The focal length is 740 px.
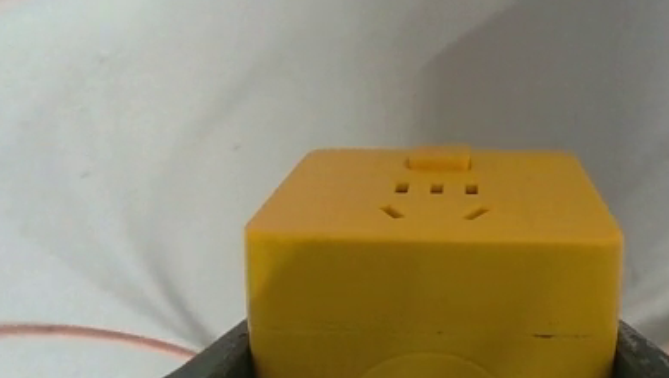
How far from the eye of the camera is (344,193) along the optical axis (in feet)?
0.42

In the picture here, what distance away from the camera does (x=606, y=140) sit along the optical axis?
0.18 meters

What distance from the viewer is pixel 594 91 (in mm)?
174

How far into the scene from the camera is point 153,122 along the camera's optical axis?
0.20m

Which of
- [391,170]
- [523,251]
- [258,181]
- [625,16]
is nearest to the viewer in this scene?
[523,251]

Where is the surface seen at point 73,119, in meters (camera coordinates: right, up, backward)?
(-0.067, 0.018, -0.206)

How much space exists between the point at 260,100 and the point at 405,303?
0.10 meters

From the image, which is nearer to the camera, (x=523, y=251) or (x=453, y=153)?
(x=523, y=251)

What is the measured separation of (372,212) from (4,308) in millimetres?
147

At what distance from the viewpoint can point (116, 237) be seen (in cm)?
21.0

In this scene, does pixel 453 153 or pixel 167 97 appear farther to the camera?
pixel 167 97

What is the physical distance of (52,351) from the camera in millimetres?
222

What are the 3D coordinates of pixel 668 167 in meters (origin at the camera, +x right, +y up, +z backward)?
(0.082, 0.006, -0.173)

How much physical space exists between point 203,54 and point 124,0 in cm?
2.3

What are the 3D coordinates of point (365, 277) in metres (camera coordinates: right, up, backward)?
(0.005, -0.013, -0.108)

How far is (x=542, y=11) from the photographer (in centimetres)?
17.4

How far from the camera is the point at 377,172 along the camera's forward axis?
13.9 centimetres

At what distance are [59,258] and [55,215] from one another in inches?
0.48

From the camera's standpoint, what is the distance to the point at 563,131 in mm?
178

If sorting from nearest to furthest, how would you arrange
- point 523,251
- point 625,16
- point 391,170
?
point 523,251, point 391,170, point 625,16

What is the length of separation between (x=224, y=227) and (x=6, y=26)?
0.07 meters

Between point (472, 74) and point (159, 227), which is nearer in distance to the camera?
point (472, 74)
